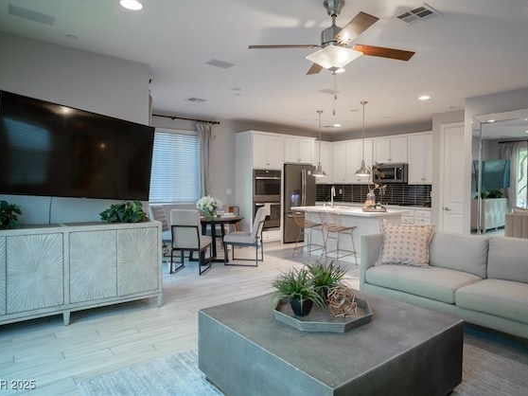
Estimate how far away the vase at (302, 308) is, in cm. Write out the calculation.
Opposite edges: (289, 303), (313, 303)
Actual span ≈ 15.1 cm
Apparent span = 313 - 289 = 24 px
Focal length ≈ 350 px
Distance = focal length * actual span / apparent span = 350 * 15.1 / 24 = 220.2 cm
